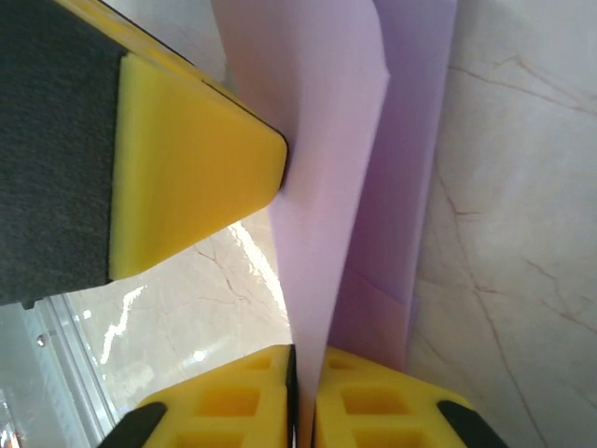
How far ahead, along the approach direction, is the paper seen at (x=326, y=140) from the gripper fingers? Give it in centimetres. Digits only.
1.4
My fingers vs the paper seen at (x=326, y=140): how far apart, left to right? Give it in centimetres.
0.6 right
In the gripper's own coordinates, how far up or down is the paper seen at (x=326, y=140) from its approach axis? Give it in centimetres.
5.3 up
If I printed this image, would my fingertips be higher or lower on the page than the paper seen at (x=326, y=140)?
lower
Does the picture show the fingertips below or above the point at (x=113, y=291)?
below
